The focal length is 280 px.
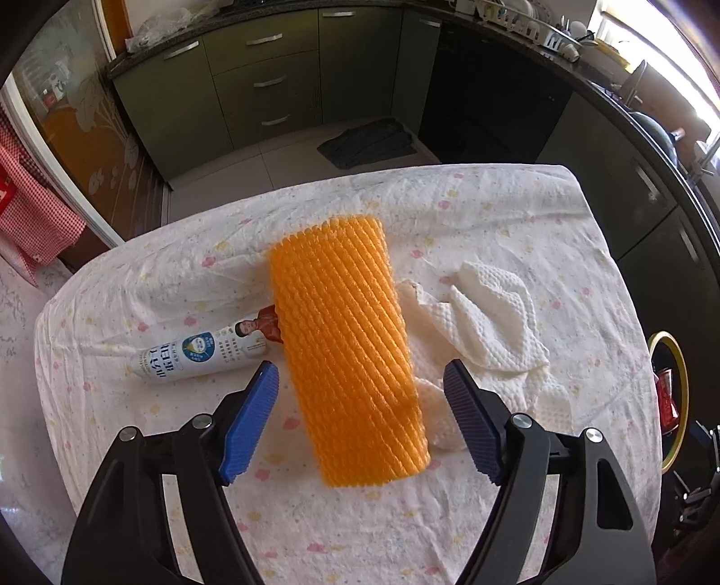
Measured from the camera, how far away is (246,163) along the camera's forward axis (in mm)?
1212

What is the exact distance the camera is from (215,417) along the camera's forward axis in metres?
0.075

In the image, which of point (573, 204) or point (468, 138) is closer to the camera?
point (573, 204)

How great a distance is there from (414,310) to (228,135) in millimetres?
1320

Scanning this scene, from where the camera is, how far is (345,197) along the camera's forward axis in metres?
0.179

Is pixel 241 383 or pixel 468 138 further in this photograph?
pixel 468 138

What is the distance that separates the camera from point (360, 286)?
0.134m

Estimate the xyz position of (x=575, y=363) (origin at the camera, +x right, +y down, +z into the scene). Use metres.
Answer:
(0.172, 0.052, 0.163)

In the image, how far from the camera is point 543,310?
0.180 m

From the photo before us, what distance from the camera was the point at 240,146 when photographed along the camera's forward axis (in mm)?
1122

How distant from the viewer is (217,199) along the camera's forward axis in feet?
3.672

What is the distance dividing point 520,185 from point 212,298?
263 mm

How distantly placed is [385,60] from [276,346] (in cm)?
141.9

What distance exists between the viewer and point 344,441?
0.364ft

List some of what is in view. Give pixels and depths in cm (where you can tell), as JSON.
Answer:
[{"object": "orange foam net sleeve", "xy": [347, 347]}, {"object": "cloth-covered table", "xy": [315, 531], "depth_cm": 11.9}, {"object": "white bottle", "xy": [203, 351], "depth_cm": 13.3}, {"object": "grey mat", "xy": [369, 144], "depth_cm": 127.0}, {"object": "glass door", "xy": [90, 149]}, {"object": "bin", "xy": [675, 396]}]

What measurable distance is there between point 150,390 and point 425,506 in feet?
0.638

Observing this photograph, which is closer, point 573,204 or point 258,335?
point 258,335

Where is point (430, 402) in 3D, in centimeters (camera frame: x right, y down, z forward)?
(3.5, 5.1, 12.3)
